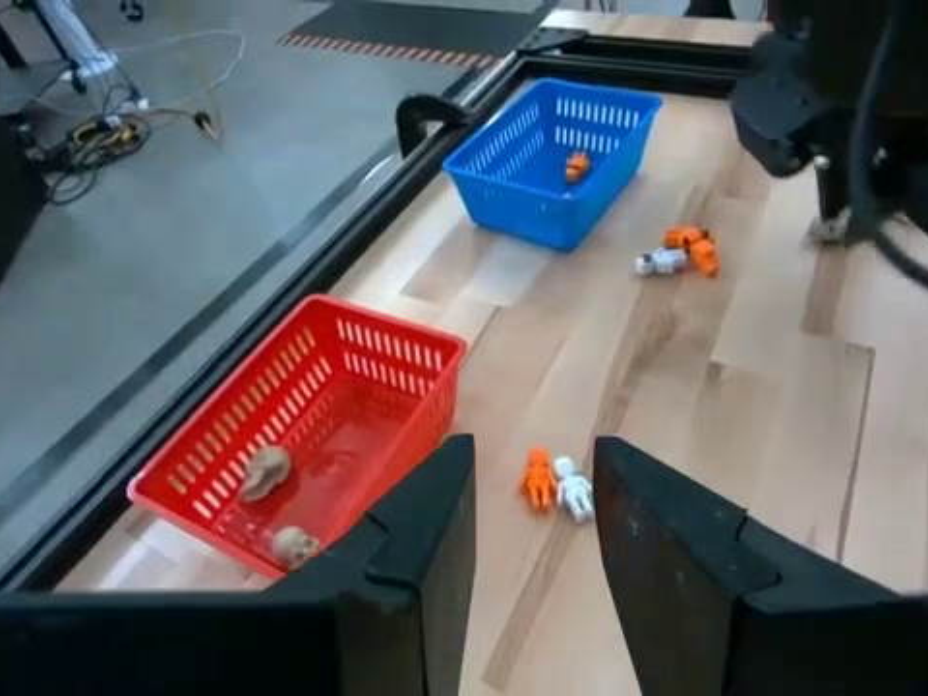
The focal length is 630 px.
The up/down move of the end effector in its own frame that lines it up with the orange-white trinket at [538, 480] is 5 inches down.
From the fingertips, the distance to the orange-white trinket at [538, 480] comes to 9 inches.
